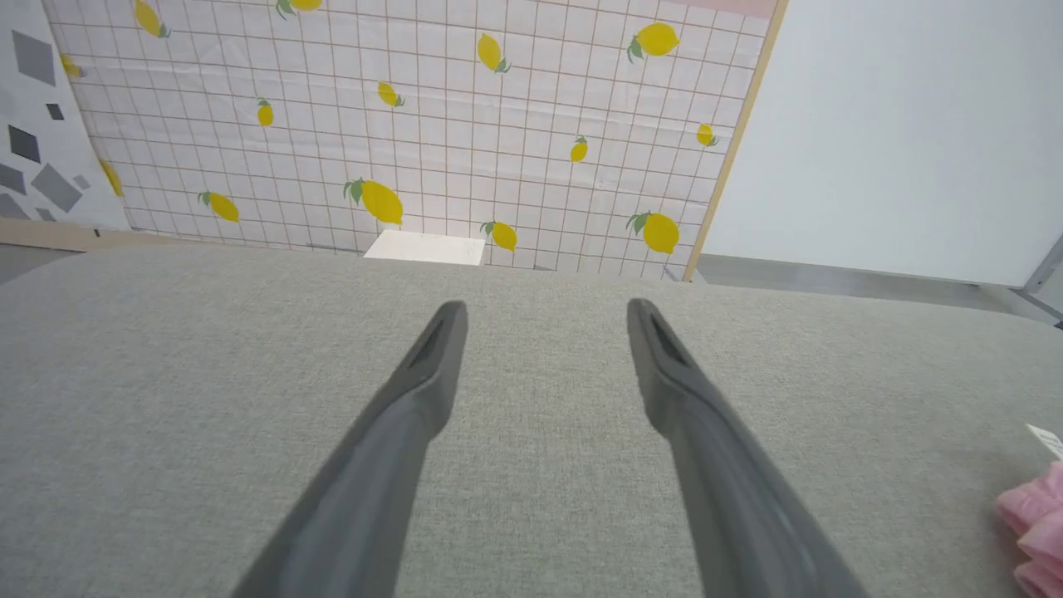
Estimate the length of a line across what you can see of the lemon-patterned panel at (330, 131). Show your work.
Real size ≈ 114.0 cm
Edge pixels: (85, 125), (730, 141)
Size in the image = √((730 - 85)² + (141 - 125)²) = 645 px
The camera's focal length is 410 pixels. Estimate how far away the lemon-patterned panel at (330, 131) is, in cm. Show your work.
Depth = focal length × real size / size in the image = 410 × 114.0 / 645 = 72.5 cm
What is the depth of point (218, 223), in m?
0.792
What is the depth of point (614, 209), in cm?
77.0
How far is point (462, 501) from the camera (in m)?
0.174
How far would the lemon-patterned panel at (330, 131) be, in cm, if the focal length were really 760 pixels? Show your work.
Depth = focal length × real size / size in the image = 760 × 114.0 / 645 = 134.3 cm
